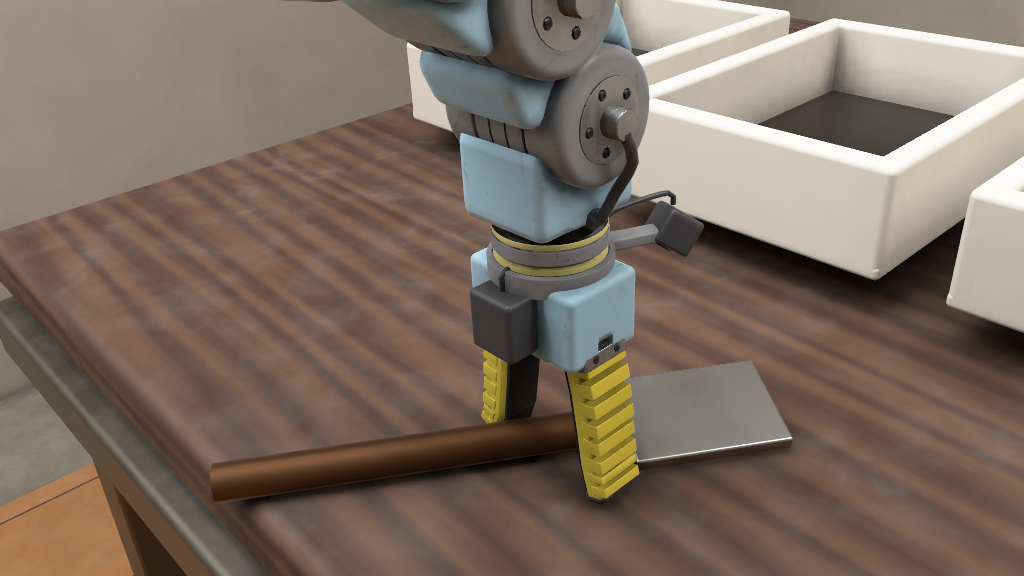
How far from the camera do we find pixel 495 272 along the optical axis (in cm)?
47.6

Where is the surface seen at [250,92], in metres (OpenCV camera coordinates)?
(-0.625, -0.467, 2.163)

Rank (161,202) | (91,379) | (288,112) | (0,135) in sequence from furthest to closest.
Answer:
(288,112) > (0,135) > (161,202) > (91,379)

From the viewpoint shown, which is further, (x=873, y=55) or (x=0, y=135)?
(x=0, y=135)

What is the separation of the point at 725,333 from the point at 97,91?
168.7 centimetres

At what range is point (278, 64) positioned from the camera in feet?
7.18

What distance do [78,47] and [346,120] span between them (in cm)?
68.5

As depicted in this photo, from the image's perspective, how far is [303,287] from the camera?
2.528ft

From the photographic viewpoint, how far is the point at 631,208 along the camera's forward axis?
2.874 feet

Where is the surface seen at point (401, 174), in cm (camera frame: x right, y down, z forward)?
(-12.0, -12.3, 98.0)

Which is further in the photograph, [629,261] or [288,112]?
[288,112]

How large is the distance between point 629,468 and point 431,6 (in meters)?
0.30

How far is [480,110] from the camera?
0.41m

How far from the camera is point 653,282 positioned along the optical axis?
0.75m

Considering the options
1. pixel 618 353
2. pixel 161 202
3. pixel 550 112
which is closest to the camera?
pixel 550 112

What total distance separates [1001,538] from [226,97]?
1.97 meters

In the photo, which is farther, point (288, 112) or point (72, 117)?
point (288, 112)

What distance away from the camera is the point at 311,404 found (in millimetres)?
625

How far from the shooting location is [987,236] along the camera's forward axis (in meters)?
0.59

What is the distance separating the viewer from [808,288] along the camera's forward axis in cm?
72.8

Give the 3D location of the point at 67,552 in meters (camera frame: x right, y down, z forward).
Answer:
(-0.776, 0.462, 1.580)

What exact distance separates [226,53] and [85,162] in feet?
1.31

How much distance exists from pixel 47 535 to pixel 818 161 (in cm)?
151.9
